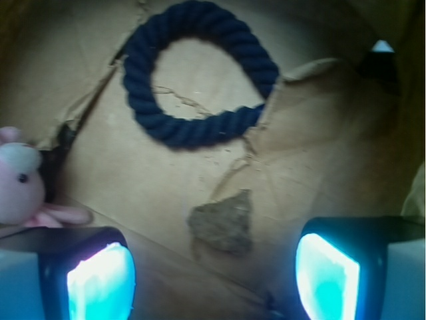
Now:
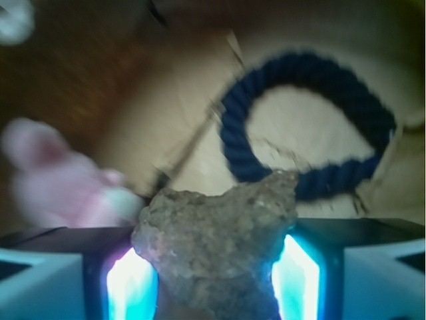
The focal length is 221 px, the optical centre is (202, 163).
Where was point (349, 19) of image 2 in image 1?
out of view
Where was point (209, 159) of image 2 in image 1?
[116, 111]
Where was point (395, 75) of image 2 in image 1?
[286, 31]
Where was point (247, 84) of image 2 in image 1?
[150, 32]
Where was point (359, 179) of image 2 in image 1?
[248, 125]
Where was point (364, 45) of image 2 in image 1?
[262, 1]
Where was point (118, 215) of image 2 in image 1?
[17, 172]
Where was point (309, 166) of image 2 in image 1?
[209, 115]
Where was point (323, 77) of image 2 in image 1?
[222, 30]
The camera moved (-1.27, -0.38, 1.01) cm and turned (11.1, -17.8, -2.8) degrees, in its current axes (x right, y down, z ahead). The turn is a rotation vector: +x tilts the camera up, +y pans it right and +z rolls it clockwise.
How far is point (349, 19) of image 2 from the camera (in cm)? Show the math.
Same point in image 1: out of view, so can't triangulate
Estimated depth: about 12.0 cm
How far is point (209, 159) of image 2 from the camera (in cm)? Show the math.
Same point in image 1: (116, 111)
Lens distortion: small
Without the rotation = (116, 111) rotated by (-11.1, 17.8, 2.8) degrees = (191, 155)
Parallax in x = 191 - 209 = -18 px
Pixels from centre = 191 - 202 = -11 px
Depth = (focal length * move right - pixels from centre * move ahead) / parallax = (221 * (-1.27) - (-11) * 1.01) / (-18) = (-280.67 - (-11.11)) / (-18) = -269.56 / (-18) = 15.0 cm
